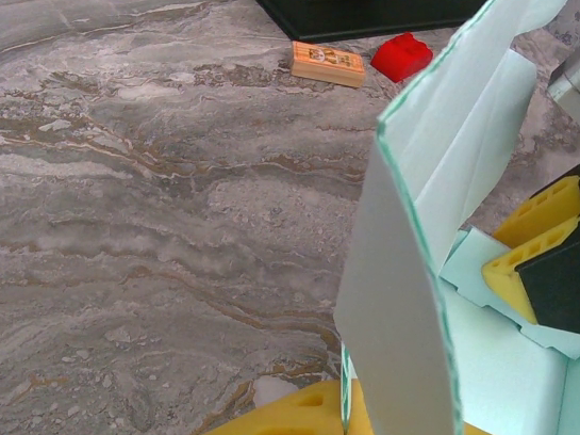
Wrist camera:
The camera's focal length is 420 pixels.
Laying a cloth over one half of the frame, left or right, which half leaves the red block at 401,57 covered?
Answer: Right
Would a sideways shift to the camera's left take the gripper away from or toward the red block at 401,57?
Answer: Away from
